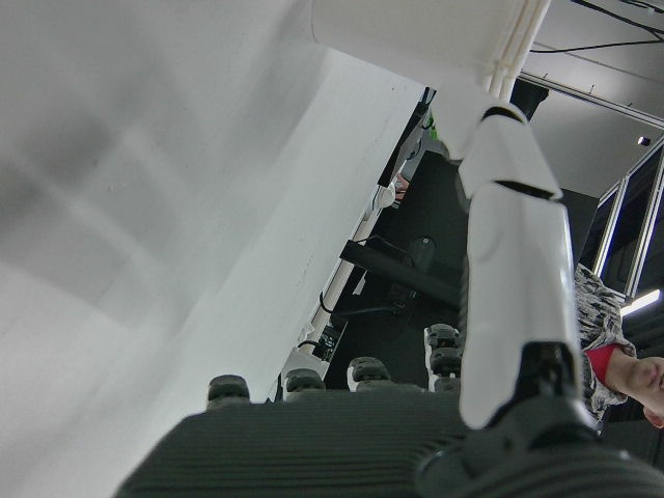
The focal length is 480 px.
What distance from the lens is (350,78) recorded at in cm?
38.3

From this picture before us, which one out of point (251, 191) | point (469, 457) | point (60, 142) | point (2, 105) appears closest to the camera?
point (469, 457)

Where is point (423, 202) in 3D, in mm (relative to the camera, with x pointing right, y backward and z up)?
(165, -877, 91)

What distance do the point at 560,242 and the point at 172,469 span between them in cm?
8.3

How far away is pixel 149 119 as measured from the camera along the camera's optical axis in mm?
180

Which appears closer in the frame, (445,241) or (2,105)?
(2,105)

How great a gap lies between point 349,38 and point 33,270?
0.645 ft

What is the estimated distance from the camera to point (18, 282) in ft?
0.50

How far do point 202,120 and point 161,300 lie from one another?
93 mm

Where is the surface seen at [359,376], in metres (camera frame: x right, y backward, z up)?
(0.010, -0.192, -0.049)

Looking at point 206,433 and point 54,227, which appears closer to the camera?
point 206,433

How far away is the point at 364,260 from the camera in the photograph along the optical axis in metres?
0.76

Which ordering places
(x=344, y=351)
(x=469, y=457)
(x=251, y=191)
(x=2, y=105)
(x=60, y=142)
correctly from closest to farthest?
(x=469, y=457) → (x=2, y=105) → (x=60, y=142) → (x=251, y=191) → (x=344, y=351)

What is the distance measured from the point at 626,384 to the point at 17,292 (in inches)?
57.41

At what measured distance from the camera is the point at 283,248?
0.40 meters

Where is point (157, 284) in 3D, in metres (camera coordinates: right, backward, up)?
(-0.085, -0.233, -0.016)

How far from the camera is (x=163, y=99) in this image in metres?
0.18

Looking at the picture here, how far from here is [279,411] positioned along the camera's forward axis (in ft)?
0.33

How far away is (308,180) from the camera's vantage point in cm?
38.7

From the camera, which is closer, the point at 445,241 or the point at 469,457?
the point at 469,457

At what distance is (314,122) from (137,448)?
24.3 cm

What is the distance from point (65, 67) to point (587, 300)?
147.6cm

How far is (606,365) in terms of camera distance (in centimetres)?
130.9
